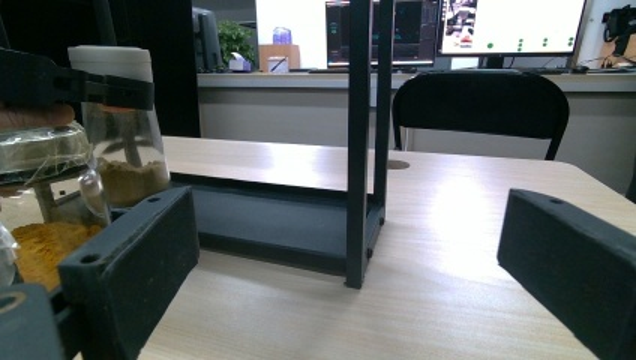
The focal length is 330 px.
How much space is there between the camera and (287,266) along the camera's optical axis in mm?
260

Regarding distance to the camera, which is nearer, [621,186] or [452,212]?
[452,212]

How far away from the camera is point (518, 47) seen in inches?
63.19

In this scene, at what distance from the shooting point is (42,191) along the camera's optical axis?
0.173 m

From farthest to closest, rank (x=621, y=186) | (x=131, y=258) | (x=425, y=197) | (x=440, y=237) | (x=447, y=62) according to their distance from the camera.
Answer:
1. (x=447, y=62)
2. (x=621, y=186)
3. (x=425, y=197)
4. (x=440, y=237)
5. (x=131, y=258)

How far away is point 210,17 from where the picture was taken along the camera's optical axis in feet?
7.427

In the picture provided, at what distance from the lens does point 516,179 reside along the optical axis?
1.464 ft

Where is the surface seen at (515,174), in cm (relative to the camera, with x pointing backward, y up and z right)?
(-46.5, 0.7, 28.4)

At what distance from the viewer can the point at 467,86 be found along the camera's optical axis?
91.6cm

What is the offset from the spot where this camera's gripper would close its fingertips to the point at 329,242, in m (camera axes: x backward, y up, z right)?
(-0.167, -0.047, 0.002)

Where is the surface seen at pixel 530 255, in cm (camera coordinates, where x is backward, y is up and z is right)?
(-8.9, -2.1, 5.9)

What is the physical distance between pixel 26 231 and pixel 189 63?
1.458m

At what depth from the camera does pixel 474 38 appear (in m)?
1.668

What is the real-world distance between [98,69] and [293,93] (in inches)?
60.07

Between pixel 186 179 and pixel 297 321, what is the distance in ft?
0.887

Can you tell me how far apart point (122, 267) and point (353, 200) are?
0.153m

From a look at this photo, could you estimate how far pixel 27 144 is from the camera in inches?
6.56

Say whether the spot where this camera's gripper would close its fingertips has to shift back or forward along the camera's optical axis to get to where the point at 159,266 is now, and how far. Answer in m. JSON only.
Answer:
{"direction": "back", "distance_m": 0.037}

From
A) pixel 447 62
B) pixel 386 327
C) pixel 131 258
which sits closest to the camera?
pixel 131 258

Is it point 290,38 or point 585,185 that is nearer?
point 585,185

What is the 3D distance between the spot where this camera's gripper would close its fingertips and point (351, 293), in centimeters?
13.8

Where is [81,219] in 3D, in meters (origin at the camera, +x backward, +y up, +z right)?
(-0.188, -0.023, -0.137)

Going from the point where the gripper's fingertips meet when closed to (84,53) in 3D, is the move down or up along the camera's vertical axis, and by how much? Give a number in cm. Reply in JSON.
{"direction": "up", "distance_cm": 11.2}

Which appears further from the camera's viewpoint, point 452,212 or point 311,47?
point 311,47

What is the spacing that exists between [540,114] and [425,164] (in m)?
0.569

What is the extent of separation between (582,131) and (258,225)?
1625mm

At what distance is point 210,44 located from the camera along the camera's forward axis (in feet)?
7.484
